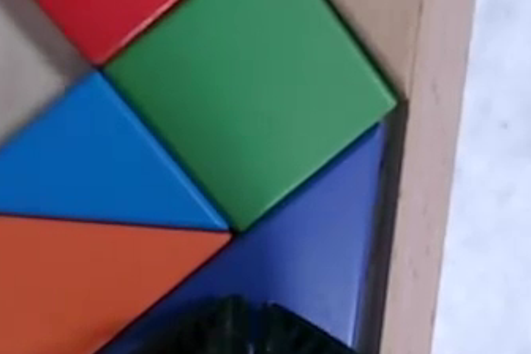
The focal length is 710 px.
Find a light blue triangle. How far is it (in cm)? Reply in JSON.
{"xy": [86, 166], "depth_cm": 11.5}
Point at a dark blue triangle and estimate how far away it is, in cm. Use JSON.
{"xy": [307, 255], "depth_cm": 12.3}
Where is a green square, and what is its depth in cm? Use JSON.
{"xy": [248, 79], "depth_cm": 11.5}
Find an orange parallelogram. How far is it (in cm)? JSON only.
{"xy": [0, 289], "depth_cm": 11.8}
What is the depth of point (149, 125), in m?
0.115
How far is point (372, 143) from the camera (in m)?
0.120
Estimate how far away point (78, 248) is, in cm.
11.8
